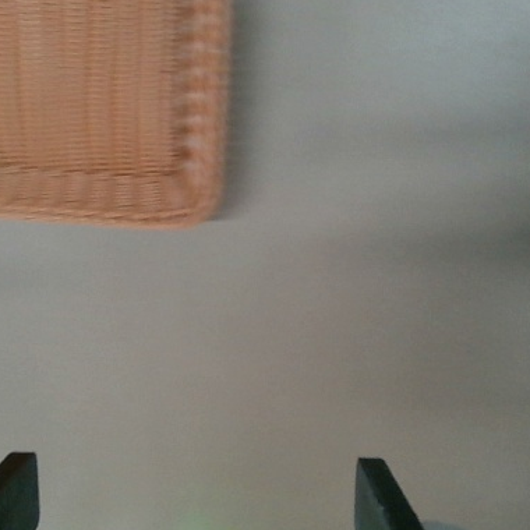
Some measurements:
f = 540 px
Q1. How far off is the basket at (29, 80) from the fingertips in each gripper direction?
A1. 7 in left / 9 in up / 14 in forward

